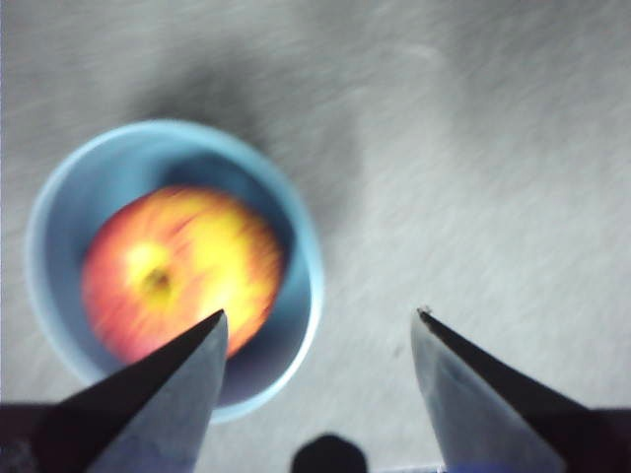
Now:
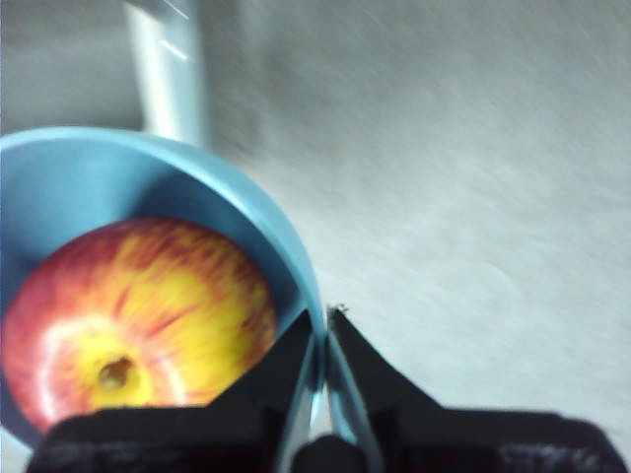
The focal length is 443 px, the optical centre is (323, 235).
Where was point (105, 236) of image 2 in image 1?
moved
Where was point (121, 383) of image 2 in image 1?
moved
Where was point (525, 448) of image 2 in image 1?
on the gripper
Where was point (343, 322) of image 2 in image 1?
on the gripper
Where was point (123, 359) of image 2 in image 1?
moved
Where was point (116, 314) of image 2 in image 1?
moved
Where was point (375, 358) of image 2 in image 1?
on the gripper
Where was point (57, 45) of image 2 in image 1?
out of view
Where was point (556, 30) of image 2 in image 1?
out of view
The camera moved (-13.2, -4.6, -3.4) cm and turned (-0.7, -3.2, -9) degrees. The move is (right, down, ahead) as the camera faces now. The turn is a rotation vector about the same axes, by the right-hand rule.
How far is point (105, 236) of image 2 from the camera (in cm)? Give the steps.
Match in image 1: it moved, so can't triangulate
Estimated depth ~ 12.9 cm
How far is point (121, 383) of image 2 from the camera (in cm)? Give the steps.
Match in image 1: it moved, so can't triangulate
Estimated depth ~ 11.8 cm
